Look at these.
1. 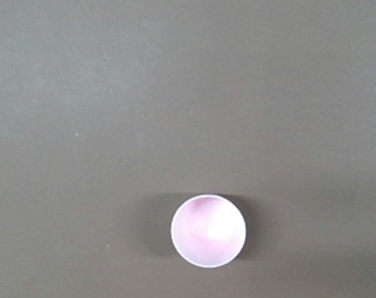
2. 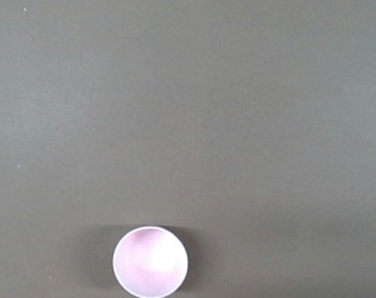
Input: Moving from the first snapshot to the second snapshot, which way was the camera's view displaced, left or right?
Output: right
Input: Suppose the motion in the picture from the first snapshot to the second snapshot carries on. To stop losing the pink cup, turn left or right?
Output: left
